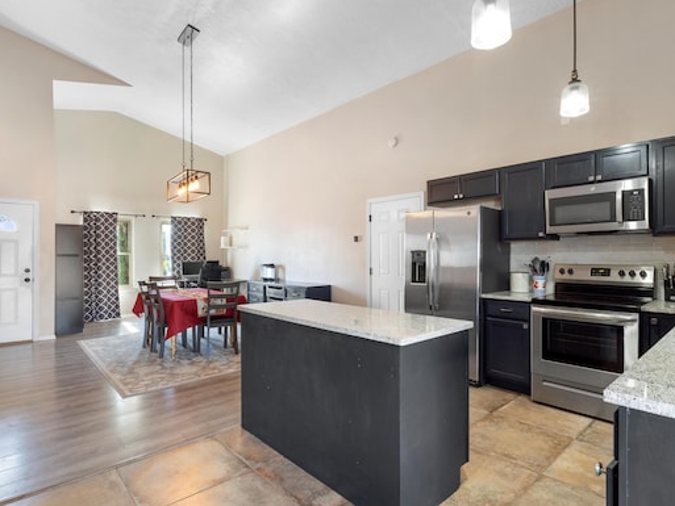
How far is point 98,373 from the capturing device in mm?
4119

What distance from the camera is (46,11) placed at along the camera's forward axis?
15.5ft

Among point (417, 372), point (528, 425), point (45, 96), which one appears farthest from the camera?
point (45, 96)

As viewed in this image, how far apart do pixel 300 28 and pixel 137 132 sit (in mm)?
5169

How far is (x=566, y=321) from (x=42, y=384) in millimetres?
4837

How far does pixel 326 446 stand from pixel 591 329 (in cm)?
222

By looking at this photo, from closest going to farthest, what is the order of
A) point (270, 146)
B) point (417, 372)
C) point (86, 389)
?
point (417, 372) → point (86, 389) → point (270, 146)

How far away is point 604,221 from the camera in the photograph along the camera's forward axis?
3.06 m

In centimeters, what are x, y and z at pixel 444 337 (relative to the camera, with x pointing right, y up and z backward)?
(55, -43, -194)

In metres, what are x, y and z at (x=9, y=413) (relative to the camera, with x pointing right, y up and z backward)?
(-2.63, -1.29, -3.14)

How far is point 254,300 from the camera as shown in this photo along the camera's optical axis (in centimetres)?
728

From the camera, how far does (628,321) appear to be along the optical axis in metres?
2.71

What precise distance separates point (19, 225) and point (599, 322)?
7.12 m

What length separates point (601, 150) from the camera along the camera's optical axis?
3.10 meters

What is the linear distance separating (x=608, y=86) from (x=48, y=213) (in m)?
7.15

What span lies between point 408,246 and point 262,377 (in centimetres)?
218

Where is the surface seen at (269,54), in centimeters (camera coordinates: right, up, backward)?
(-84, 246, -474)

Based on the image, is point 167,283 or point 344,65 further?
point 167,283

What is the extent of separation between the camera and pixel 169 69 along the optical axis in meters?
5.54

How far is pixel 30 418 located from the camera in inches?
120

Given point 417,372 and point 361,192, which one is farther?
point 361,192

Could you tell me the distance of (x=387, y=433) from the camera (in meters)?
1.78

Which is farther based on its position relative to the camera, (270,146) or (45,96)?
(270,146)
